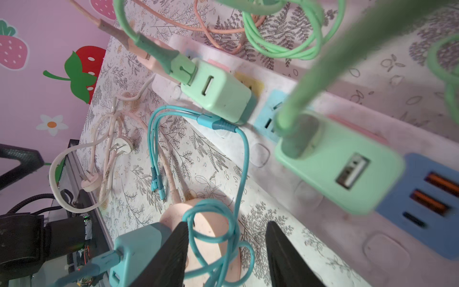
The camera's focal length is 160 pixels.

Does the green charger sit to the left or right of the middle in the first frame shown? Right.
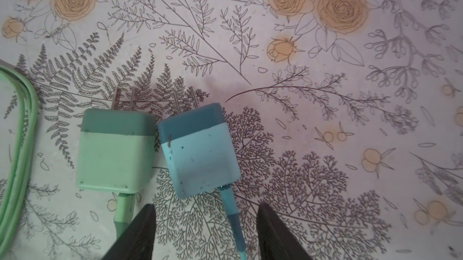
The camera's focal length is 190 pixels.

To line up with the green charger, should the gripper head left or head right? Left.
